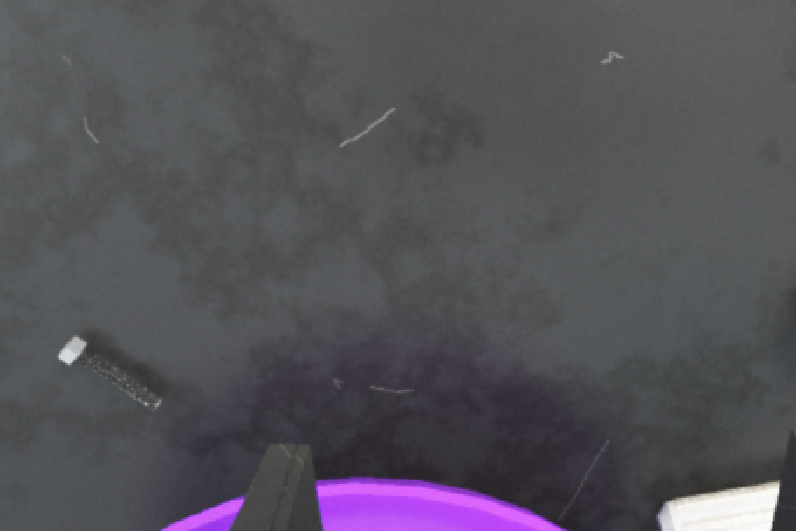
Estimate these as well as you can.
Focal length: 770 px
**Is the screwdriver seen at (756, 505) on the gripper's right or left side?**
right

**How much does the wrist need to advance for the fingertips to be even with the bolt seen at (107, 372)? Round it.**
roughly 3 inches

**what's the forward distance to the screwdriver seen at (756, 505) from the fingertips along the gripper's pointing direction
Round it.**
roughly 3 inches

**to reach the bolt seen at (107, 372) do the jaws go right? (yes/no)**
no

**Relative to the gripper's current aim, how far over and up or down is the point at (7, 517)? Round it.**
left: 6 inches, down: 3 inches

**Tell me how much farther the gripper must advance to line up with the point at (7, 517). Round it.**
roughly 3 inches

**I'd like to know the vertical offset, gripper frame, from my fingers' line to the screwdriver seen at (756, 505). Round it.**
down: 3 inches

